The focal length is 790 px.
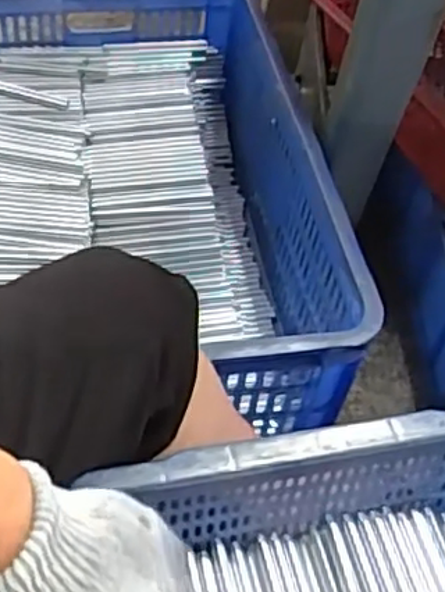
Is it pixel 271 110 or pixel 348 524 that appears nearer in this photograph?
pixel 348 524

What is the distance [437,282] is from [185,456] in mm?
555

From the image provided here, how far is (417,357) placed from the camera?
1051 millimetres

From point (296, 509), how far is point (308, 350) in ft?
0.618

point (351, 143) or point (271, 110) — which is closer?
point (351, 143)

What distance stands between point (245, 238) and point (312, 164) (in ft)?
0.712

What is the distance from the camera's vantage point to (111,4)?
3.476ft

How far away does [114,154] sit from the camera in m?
0.993

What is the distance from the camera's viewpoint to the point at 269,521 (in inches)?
21.38

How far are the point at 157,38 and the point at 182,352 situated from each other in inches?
28.45

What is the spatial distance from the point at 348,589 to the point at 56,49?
0.828 metres

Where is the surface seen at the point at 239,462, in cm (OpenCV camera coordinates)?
(0.9, 9.8, 49.3)

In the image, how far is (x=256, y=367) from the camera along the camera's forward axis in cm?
71.2

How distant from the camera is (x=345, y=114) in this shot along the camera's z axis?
0.872 m

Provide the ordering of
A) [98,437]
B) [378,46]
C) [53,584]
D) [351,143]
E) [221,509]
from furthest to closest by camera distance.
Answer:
[351,143] > [378,46] > [221,509] > [98,437] > [53,584]

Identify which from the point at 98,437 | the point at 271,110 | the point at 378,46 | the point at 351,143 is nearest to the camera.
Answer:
the point at 98,437

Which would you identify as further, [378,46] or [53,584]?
[378,46]

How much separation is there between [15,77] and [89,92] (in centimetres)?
10.5

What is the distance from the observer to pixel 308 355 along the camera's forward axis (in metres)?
0.710

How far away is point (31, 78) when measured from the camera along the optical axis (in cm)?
104.7

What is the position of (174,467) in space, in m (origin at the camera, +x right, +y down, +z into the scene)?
(-0.029, 0.100, 0.483)

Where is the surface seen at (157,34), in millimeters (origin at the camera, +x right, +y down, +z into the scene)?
(-93, -380, 1107)

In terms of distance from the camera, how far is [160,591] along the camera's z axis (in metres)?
0.375
